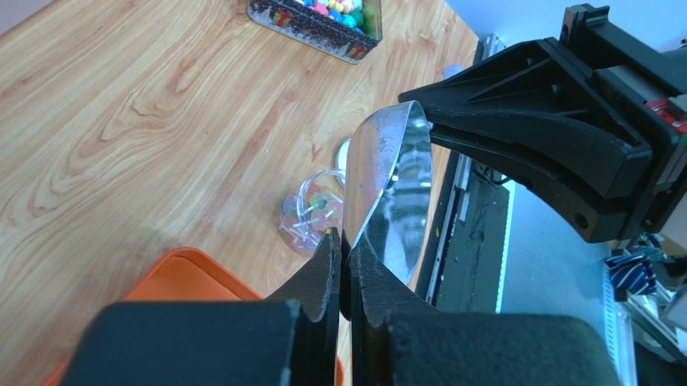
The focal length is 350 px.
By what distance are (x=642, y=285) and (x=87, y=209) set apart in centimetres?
99.2

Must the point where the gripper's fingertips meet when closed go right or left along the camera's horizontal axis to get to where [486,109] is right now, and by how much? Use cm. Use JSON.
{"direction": "right", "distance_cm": 7.1}

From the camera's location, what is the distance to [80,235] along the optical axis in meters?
0.27

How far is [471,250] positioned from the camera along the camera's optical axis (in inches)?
21.00

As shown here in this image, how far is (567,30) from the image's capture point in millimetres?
173

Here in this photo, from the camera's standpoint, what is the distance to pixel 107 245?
0.28 m

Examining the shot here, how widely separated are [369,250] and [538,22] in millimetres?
864

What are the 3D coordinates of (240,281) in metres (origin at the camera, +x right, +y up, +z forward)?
(-0.093, -0.073, 0.300)

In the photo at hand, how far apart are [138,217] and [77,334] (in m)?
0.10

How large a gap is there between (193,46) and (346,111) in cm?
19.7

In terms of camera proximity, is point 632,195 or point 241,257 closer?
point 632,195

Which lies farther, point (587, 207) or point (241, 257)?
point (241, 257)

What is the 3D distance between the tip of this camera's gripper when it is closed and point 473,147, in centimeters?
8.9

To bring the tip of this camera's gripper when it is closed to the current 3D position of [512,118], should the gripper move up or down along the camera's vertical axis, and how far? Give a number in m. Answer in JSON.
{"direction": "up", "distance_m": 0.055}

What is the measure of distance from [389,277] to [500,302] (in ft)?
1.68

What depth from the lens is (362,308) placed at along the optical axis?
0.231 feet

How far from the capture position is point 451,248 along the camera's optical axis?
51.0 cm

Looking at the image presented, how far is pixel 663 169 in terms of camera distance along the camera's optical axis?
0.12 m

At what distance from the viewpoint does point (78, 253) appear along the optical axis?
268mm

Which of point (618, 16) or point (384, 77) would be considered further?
point (618, 16)

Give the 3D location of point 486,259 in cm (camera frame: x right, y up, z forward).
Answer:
(21.6, -9.9, 54.4)

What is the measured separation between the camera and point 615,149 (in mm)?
124

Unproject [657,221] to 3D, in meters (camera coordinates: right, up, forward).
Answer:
(0.129, -0.011, 0.144)

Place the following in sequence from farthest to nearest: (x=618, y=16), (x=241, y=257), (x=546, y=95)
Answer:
(x=618, y=16) → (x=241, y=257) → (x=546, y=95)

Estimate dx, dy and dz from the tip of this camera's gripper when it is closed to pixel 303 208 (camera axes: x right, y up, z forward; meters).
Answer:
(-0.045, 0.007, 0.205)

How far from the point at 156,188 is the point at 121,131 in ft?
0.20

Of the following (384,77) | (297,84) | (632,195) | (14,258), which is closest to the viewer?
(632,195)
